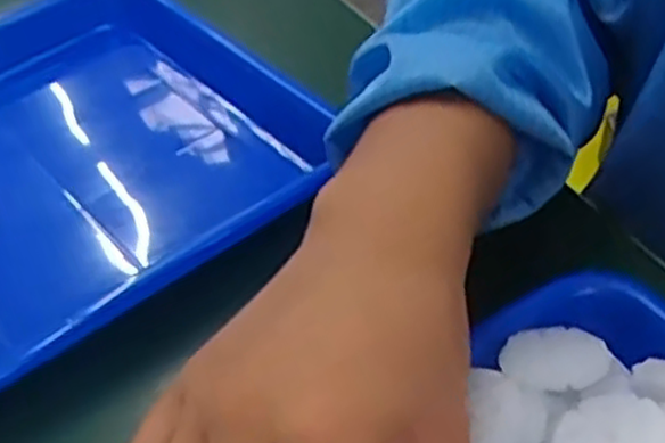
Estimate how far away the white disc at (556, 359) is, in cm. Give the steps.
Endpoints: (498, 358), (614, 358)
Physical span ≈ 4.2 cm
Span in the image = 614 - 498 = 116 px
Focal length ≈ 830 px
Depth = focal length × physical span / span in the image = 830 × 4.2 / 116 = 30.1 cm
